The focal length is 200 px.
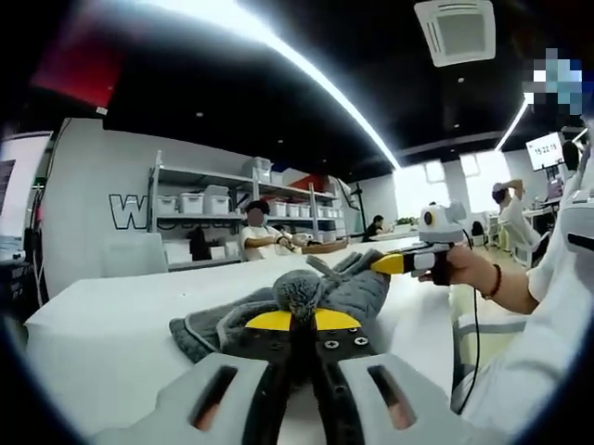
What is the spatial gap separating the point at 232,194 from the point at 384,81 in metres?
3.03

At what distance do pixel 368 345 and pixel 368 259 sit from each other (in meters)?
0.21

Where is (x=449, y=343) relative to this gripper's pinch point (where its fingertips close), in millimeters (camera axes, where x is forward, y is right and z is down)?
(20, 173, 88)

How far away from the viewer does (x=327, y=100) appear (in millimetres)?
2547

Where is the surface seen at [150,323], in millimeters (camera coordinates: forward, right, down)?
(252, -283, 188)

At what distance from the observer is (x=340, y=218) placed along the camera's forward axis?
479.8 cm

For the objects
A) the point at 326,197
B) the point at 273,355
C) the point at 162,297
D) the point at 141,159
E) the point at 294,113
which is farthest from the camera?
the point at 326,197

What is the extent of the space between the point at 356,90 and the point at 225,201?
8.130ft

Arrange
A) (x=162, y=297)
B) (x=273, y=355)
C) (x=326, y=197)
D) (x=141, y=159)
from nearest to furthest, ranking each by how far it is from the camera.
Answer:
(x=273, y=355)
(x=162, y=297)
(x=141, y=159)
(x=326, y=197)

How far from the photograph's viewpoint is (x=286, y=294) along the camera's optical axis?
0.12 m

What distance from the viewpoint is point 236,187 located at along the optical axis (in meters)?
3.08

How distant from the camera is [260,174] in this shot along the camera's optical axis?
119.36 inches

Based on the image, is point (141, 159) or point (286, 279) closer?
point (286, 279)

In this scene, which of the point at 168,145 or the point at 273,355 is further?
the point at 168,145

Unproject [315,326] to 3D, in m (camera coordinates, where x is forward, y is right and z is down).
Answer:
(0.092, 0.007, 0.053)

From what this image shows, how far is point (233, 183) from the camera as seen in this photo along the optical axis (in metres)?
2.81

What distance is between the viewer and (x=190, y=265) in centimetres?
205.0

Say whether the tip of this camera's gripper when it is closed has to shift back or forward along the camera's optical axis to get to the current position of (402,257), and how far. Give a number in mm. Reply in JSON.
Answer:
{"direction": "forward", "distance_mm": 122}

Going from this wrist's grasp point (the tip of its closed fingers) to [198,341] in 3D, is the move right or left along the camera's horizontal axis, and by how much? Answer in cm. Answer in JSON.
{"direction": "left", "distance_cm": 12.6}

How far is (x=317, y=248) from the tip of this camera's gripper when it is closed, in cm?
138.1

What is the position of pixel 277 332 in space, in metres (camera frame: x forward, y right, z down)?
(0.082, -0.011, 0.052)

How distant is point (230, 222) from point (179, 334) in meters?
2.88

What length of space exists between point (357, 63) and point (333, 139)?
1922 millimetres

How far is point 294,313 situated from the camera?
0.11 m

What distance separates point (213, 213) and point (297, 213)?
1661 millimetres

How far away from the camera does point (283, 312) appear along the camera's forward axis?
105 millimetres
